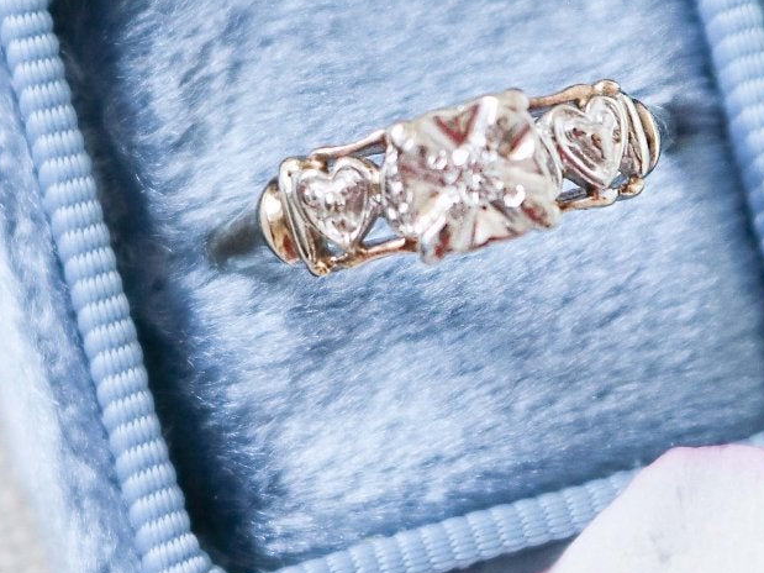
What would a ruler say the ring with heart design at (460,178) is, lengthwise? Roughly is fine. About 19 millimetres
